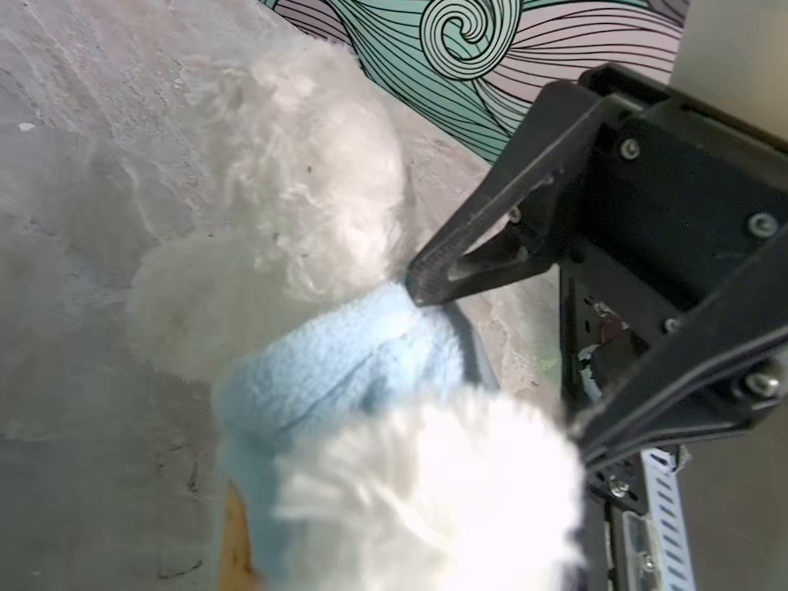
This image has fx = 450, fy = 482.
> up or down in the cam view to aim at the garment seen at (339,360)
up
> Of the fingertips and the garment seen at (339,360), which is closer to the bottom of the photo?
the fingertips
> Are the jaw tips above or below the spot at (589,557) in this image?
above
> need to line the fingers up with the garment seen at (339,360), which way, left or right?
left
